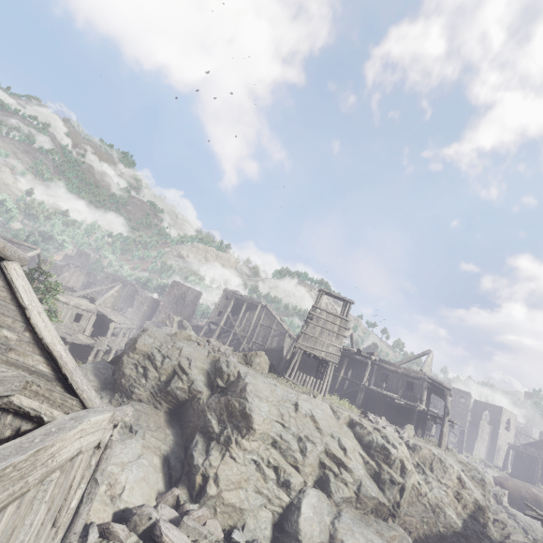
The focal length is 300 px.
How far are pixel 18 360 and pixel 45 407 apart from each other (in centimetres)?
147

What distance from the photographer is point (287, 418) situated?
1564 centimetres

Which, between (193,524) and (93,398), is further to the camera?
(193,524)

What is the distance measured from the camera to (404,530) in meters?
16.0

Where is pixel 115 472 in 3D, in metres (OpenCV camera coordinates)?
(-6.08, 7.96, 11.80)

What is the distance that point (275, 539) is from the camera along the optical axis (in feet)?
40.6

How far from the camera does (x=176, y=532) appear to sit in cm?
1010

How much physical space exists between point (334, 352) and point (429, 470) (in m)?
9.66

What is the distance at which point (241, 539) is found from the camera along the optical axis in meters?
11.4

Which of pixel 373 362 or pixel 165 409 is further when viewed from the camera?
pixel 373 362

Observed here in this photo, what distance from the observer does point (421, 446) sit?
18750 mm

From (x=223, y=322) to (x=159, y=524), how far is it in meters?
35.6

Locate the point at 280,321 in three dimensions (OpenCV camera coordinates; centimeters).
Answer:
(145, 794, 4538)

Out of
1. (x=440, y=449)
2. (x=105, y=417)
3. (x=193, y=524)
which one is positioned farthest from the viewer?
(x=440, y=449)

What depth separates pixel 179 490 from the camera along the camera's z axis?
41.5ft

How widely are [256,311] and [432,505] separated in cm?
3153

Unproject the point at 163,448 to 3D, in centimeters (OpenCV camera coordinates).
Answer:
(-528, 882, 1473)

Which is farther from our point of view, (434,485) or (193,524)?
(434,485)

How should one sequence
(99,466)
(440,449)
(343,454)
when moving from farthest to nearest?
(440,449), (343,454), (99,466)

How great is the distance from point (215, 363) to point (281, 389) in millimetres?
4397

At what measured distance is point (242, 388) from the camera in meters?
15.8

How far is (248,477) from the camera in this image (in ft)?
43.7

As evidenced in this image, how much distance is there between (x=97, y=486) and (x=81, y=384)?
4203mm
